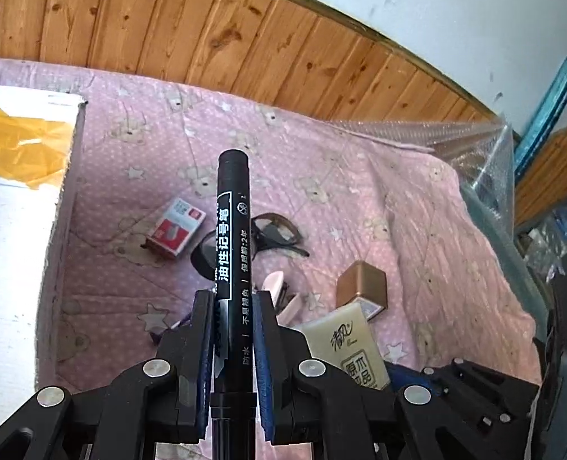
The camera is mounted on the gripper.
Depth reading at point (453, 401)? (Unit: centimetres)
17.3
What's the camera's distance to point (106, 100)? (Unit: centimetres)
43.9
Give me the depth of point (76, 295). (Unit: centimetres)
25.5
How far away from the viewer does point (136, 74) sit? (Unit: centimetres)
52.4
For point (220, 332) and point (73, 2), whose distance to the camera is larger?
point (73, 2)
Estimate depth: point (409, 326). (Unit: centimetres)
40.2
